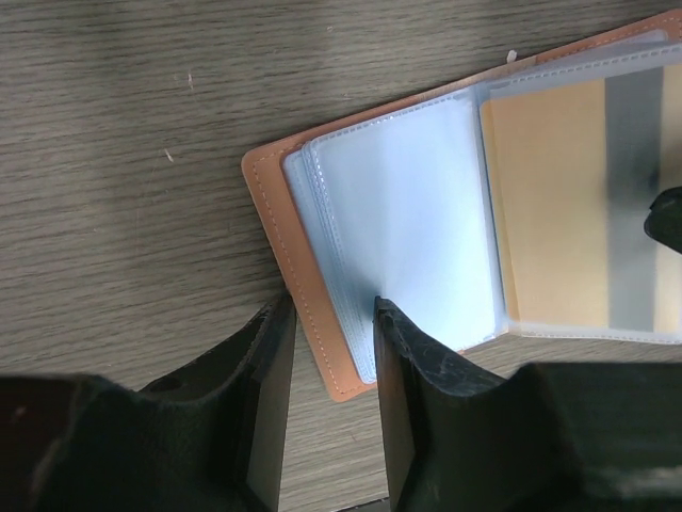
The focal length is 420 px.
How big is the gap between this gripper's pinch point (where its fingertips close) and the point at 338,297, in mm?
5

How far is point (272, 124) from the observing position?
0.129m

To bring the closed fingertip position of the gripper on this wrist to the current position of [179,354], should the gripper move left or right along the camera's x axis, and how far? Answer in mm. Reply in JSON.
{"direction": "left", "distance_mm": 55}

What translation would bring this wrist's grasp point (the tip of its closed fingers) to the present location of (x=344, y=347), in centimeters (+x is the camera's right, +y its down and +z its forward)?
(0.4, 1.5, 1.0)

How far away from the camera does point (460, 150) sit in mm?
140

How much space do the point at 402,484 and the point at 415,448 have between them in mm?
18

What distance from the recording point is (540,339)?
186 millimetres

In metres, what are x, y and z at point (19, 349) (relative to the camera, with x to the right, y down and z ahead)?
(-0.107, 0.030, 0.137)

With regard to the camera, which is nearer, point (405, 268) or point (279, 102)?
point (279, 102)

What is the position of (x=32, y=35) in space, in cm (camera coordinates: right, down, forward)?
(-8.1, -5.8, 10.8)

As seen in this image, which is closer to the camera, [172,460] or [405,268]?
[172,460]

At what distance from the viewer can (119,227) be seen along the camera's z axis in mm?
130

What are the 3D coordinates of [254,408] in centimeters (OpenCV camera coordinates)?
(-1.6, 2.7, 7.6)

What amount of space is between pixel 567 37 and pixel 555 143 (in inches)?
1.58

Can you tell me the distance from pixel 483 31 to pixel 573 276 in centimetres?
8.7

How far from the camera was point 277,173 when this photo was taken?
0.132 meters

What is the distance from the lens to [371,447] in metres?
0.188

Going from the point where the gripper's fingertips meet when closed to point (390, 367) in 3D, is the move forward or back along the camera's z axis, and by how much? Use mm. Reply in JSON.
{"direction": "back", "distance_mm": 50}

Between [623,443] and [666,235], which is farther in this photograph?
[666,235]

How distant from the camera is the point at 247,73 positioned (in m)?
0.122

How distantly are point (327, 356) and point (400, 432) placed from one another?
0.076m

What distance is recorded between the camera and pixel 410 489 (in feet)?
0.251

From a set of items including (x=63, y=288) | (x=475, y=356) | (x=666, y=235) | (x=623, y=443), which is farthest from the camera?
(x=475, y=356)

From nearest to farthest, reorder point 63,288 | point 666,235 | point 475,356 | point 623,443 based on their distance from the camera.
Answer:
point 623,443
point 666,235
point 63,288
point 475,356

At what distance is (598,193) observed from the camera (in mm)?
129

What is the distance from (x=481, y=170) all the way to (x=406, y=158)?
0.091 ft

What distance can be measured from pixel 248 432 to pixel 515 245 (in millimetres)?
116
